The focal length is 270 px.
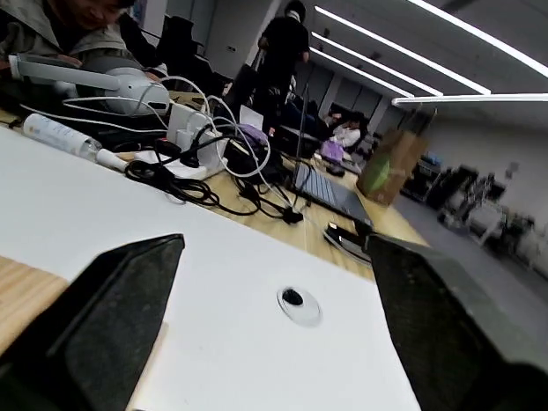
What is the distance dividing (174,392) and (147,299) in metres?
0.14

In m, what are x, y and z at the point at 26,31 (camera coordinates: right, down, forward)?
(-0.720, -0.508, 0.793)

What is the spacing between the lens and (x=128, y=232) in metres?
0.30

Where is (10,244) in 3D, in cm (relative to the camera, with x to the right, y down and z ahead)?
(-22.2, 3.3, 22.2)

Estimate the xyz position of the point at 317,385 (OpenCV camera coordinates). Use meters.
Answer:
(0.038, 0.156, 0.222)

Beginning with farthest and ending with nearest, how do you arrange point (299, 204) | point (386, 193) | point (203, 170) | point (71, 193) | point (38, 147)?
point (386, 193), point (299, 204), point (203, 170), point (38, 147), point (71, 193)

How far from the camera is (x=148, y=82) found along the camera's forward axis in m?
0.58

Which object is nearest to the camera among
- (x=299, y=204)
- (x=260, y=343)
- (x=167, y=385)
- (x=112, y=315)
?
(x=112, y=315)

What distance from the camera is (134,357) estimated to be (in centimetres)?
6.7

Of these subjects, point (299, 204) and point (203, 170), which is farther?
point (299, 204)

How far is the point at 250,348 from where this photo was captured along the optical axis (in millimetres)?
227

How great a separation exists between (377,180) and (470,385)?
3.681 feet

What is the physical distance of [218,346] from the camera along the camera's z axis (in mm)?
216

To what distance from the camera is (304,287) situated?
1.117 ft

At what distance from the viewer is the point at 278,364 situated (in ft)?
0.74

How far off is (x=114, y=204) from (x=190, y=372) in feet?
0.77

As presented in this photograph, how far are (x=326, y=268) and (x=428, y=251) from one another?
1.153 feet

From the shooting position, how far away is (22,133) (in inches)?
15.87

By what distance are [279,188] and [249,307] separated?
44.1 centimetres

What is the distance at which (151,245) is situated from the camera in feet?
0.26

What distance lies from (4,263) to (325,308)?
29.8 cm

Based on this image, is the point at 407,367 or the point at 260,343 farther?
the point at 260,343

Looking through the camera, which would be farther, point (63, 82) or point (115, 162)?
point (63, 82)
